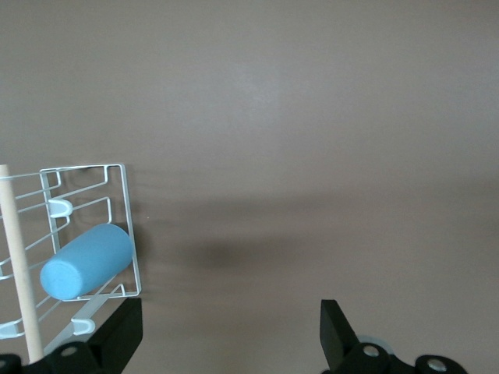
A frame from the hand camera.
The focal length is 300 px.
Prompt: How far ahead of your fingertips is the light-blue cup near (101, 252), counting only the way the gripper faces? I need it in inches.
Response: 9.0in more.

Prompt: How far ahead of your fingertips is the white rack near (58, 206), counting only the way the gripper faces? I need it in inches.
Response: 7.3in more.

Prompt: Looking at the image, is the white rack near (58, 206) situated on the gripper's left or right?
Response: Left!

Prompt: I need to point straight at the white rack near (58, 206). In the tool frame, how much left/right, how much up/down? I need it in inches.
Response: It's 8.4in left and 1.1in up in the gripper's frame.

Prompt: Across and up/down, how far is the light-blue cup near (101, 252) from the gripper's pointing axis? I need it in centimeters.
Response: Go 18.8cm left and 4.0cm down.

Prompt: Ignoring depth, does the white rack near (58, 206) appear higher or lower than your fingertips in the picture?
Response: In the picture, the white rack near (58, 206) appears higher than the fingertips.

